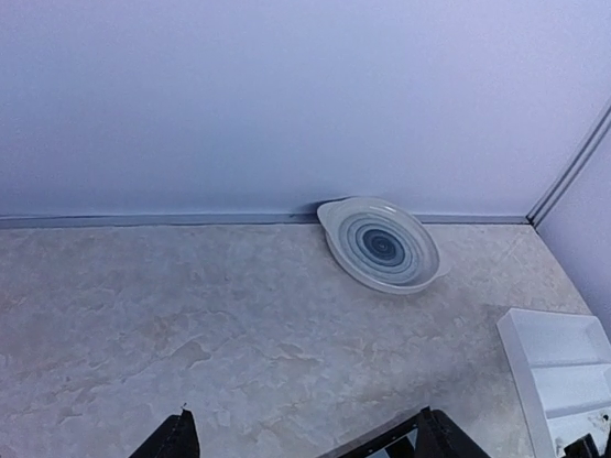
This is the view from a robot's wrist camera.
distance camera the spot at column 33, row 317
Reply in plain English.
Approximately 351 mm.
distance camera the spot at column 6, row 436
Reply in plain English.
Approximately 254 mm.
distance camera the spot at column 142, row 194
Reply in plain English.
Approximately 499 mm.
distance camera the spot at column 465, row 382
Reply in plain English.
Approximately 456 mm.
distance camera the spot at column 319, row 403
Reply in plain English.
Approximately 389 mm.
distance camera the spot at column 100, row 285
Reply in plain English.
Approximately 410 mm.
What's the distance from my viewpoint to the spot at column 517, row 202? Reply in plain English.
Approximately 800 mm.
How far from the spot at column 33, row 317 is the spot at column 100, row 285? Reply in plain English.
About 91 mm.
